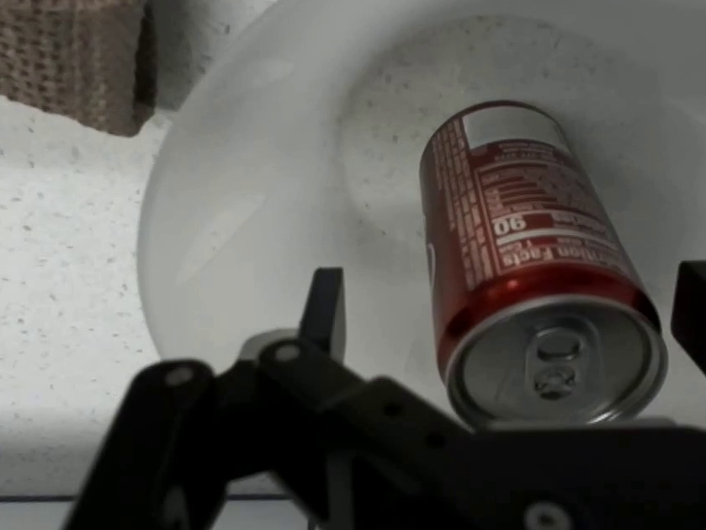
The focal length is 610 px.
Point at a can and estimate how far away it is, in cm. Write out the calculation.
Pixel: (551, 347)
Edges: (429, 272), (626, 254)
Apparent span = √((626 - 429)² + (272 - 254)²) = 198 px
Physical span ≈ 5.2 cm
Distance from the camera = focal length · physical span / apparent span = 610 · 5.2 / 198 = 16.0 cm
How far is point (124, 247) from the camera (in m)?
0.260
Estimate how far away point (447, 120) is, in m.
0.220
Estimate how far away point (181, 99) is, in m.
0.221
